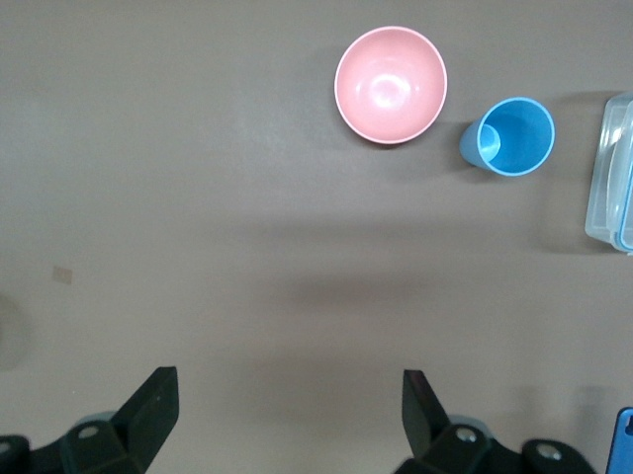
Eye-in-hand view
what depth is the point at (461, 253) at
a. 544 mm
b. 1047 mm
a
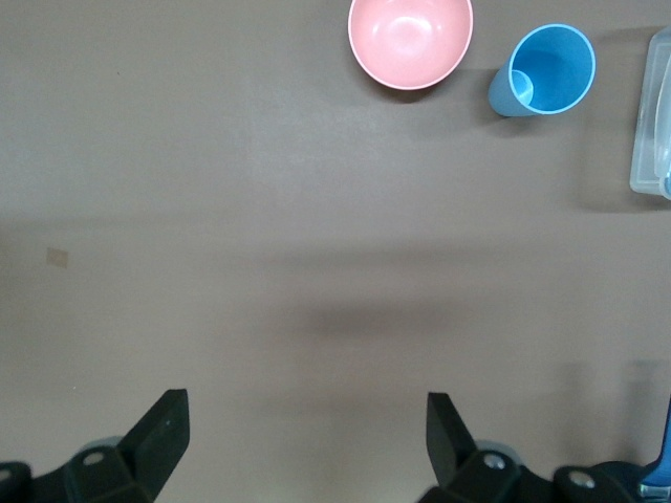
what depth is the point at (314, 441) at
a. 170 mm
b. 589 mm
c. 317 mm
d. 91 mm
b
